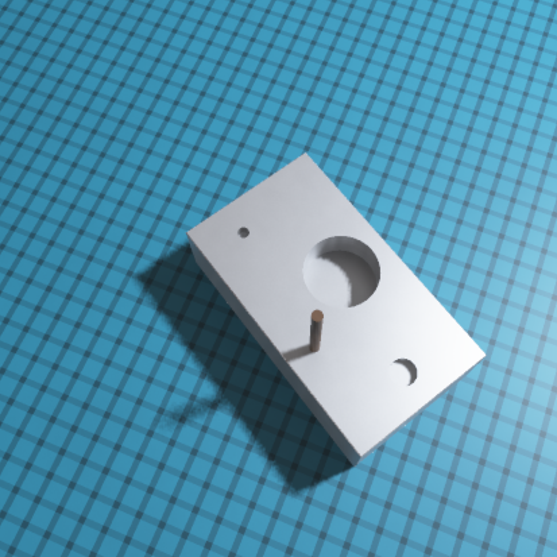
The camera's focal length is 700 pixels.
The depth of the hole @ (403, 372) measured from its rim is 5 millimeters.
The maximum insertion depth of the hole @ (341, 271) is 19 millimeters.
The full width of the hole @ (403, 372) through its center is 14 millimeters.
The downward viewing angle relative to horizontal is 69°.
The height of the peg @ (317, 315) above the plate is 51 millimeters.
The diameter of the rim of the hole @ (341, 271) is 40 millimeters.
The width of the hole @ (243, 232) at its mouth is 6 millimeters.
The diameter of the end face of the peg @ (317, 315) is 5 millimeters.
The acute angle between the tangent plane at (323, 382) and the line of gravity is 90°.
